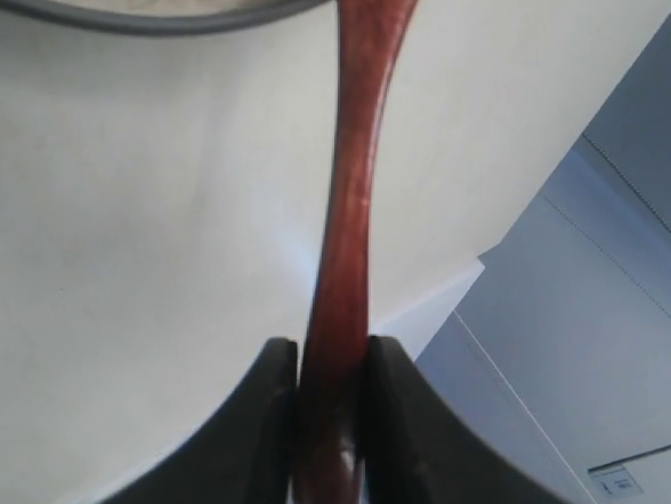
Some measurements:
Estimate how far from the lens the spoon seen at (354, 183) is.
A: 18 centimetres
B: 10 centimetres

B

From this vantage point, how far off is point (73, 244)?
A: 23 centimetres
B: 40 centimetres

A

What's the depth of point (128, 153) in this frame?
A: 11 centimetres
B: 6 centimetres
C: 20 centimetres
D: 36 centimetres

C

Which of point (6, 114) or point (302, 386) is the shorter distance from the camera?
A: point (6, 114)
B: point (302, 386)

B

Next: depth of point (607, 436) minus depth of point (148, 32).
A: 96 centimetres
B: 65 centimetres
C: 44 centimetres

A

